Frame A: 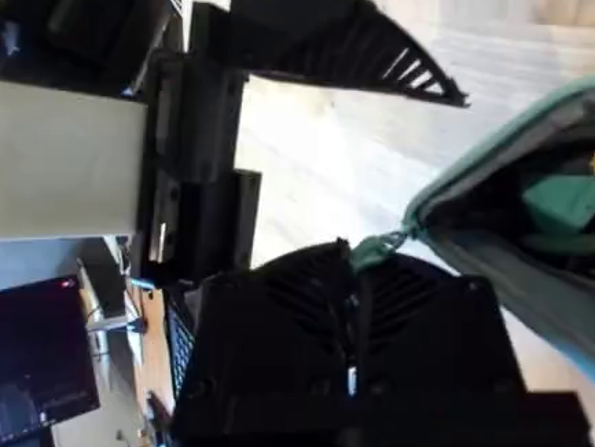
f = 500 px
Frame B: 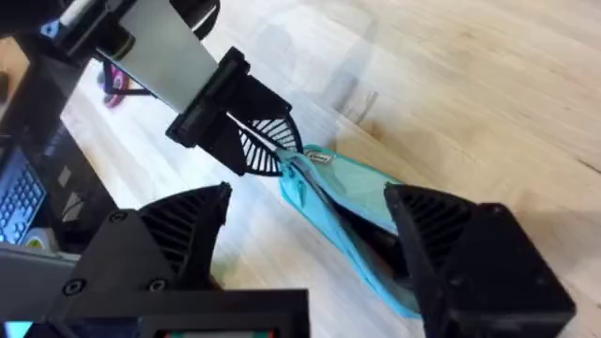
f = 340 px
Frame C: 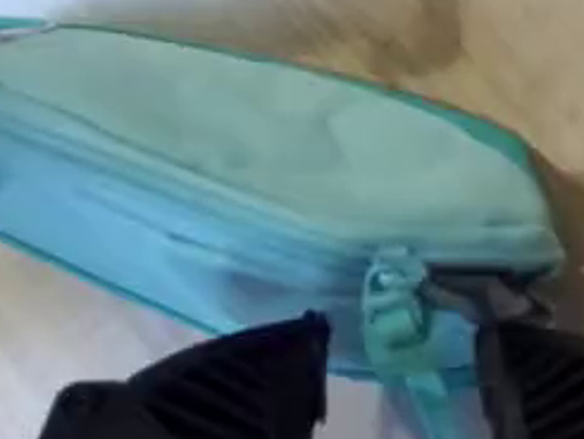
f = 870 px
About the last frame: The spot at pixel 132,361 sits 32.5 centimetres from the camera.
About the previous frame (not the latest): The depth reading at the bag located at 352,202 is 32.3 centimetres.
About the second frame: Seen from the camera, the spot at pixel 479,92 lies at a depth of 35.9 centimetres.
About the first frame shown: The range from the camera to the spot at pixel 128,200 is 22.1 centimetres.
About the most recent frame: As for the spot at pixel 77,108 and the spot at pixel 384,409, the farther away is the spot at pixel 384,409.
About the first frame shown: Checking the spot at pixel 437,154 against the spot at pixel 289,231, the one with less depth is the spot at pixel 437,154.
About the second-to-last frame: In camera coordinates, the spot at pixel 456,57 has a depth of 37.5 centimetres.
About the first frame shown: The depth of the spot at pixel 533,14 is 23.9 centimetres.
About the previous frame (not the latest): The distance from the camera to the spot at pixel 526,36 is 34.6 centimetres.
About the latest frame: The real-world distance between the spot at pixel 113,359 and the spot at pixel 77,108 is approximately 13.0 centimetres.
